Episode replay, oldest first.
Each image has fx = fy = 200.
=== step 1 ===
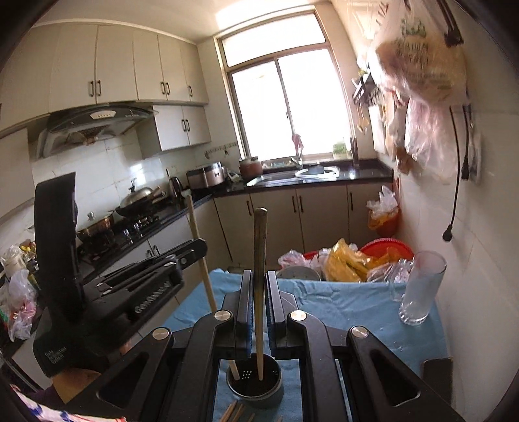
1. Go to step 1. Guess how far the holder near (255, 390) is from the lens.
220 millimetres
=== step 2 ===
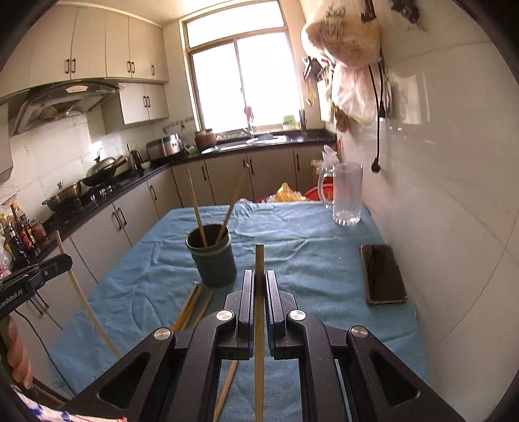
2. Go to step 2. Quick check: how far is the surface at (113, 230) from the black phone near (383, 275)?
1354 millimetres
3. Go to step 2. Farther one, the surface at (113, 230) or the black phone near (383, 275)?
the surface at (113, 230)
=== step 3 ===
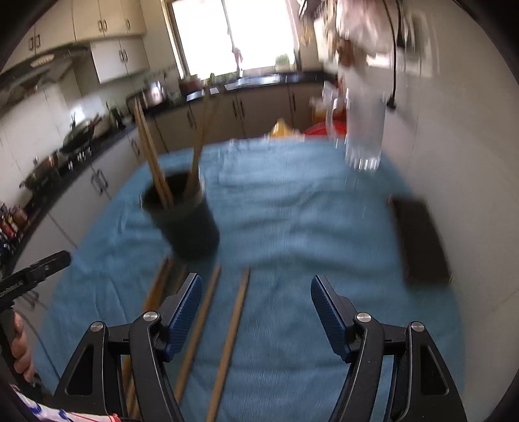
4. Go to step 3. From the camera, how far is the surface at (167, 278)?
248 millimetres
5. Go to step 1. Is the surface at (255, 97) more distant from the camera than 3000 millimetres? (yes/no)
no
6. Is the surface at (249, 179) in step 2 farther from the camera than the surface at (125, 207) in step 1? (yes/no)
yes
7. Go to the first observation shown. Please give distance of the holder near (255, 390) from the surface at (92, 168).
1676 millimetres
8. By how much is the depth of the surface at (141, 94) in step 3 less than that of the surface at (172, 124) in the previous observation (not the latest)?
807 millimetres
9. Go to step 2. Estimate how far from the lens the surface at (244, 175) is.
1595 millimetres
